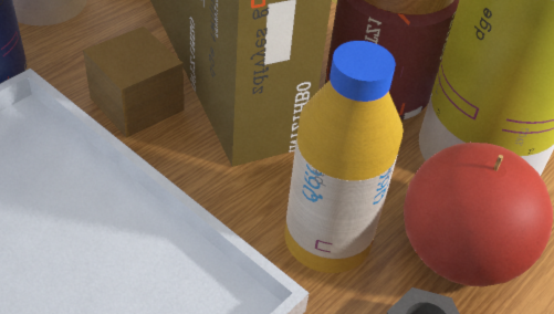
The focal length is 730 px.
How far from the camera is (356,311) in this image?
0.41 metres

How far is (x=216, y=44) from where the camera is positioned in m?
0.45

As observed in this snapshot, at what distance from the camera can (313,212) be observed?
1.302 feet

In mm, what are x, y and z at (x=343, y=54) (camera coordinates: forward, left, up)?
(348, -32, 49)

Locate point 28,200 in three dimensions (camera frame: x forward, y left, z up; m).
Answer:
(0.448, 0.152, -0.027)

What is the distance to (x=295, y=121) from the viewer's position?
1.554 feet

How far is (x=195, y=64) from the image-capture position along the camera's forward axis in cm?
50.9

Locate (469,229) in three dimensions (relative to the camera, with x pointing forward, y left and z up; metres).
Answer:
(0.381, -0.101, -0.038)

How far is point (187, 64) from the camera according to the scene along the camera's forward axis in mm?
531

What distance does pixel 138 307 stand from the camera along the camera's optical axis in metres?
0.40

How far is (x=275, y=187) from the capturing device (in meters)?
0.47

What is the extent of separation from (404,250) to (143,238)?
6.23 inches

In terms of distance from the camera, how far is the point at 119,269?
0.42 m
